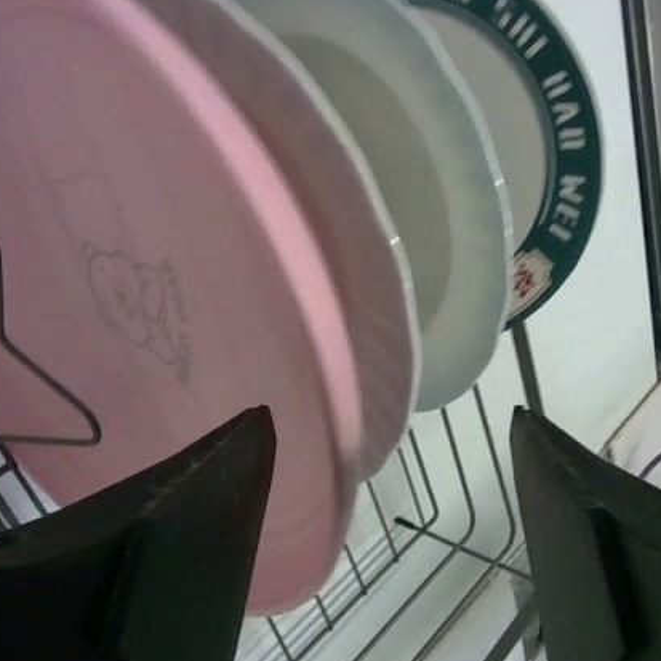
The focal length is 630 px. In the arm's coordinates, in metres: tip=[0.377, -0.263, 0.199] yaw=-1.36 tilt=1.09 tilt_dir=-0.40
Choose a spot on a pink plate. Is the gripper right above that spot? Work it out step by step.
Pink plate: pixel (0, 34)
Where the gripper would land: (86, 367)
Error right in the picture ≈ -0.061 m
Error up in the picture ≈ 0.089 m
Picture right, in the arm's axes = (cos(yaw), sin(yaw)) = (cos(-1.36), sin(-1.36)) = (0.209, -0.978)
Picture up, in the arm's axes = (-sin(yaw), cos(yaw)) = (0.978, 0.209)
Move = error right × picture right + error up × picture up = -0.061 × (0.209, -0.978) + 0.089 × (0.978, 0.209) = (0.074, 0.078) m
Target = tip + move = (0.377, -0.263) + (0.074, 0.078) = (0.451, -0.185) m
Distance to move = √(0.074² + 0.078²) = 0.108 m
Lined up (within 0.02 m)? 0.108 ≥ 0.02, so no
